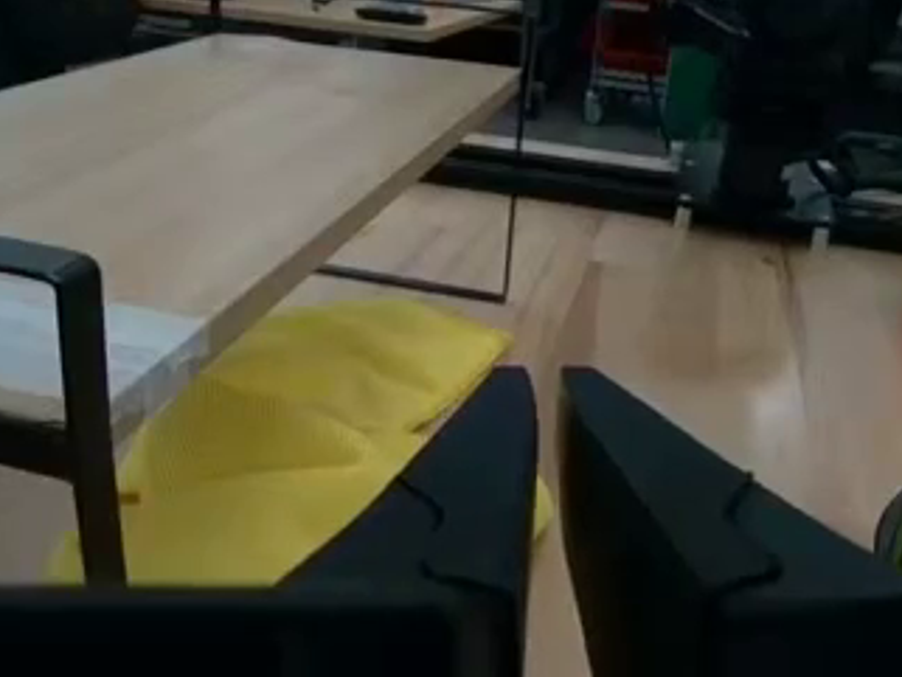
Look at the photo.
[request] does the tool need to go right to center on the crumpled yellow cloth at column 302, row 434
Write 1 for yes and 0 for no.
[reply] 0
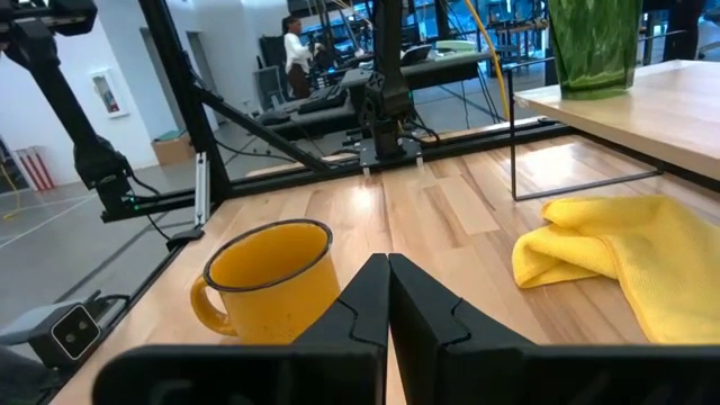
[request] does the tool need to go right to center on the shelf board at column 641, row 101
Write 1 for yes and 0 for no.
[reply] 1
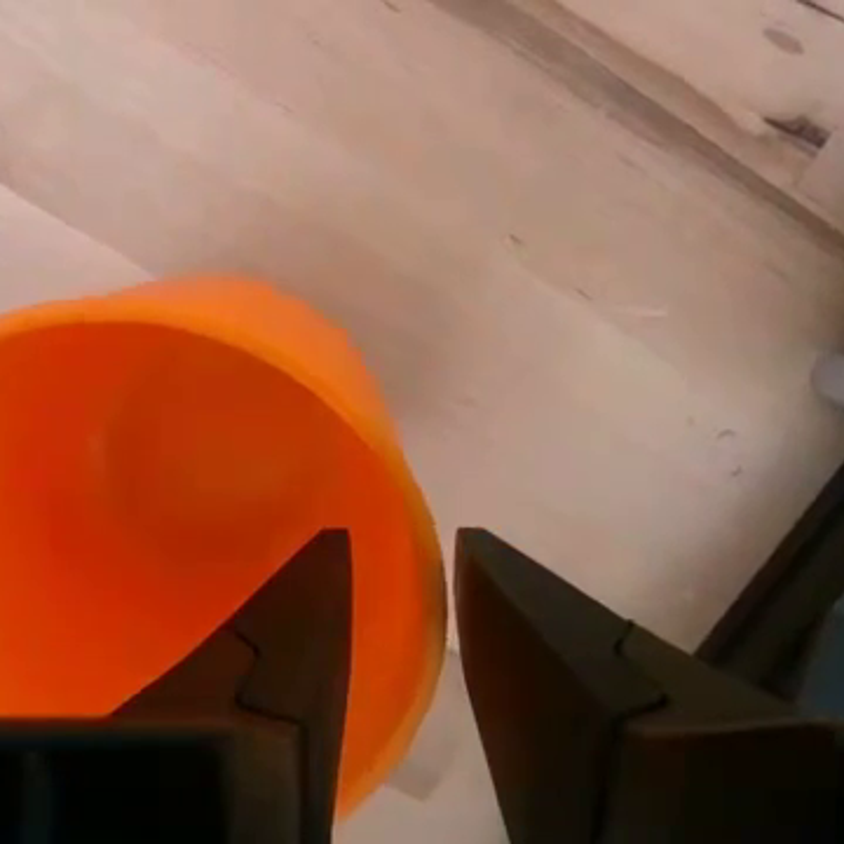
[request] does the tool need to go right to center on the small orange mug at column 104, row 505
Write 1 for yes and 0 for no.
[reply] 0
